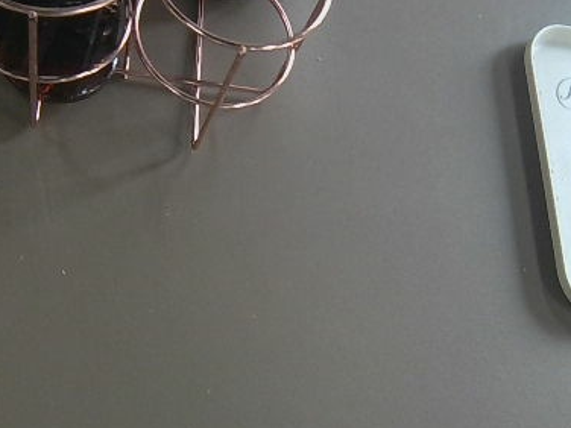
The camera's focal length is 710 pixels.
[request] Pick the farther one: the spot at pixel (32, 2) or the spot at pixel (397, 93).
[reply] the spot at pixel (397, 93)
[request] What is the true 3D distance from the spot at pixel (132, 44) to the spot at pixel (152, 143) (inches)?
[reply] 2.5 inches
[request] Which one is less deep in the scene, the spot at pixel (152, 143) or the spot at pixel (482, 141)?
[reply] the spot at pixel (152, 143)
[request] How far is the spot at pixel (476, 349) from where the picture was taken (inches)?
[reply] 17.0 inches
[request] Tell me the distance from the viewpoint to the spot at pixel (132, 44). Answer in inches.
[reply] 16.5 inches
[request] distance from camera to the spot at pixel (116, 249) (inches)?
[reply] 15.0 inches
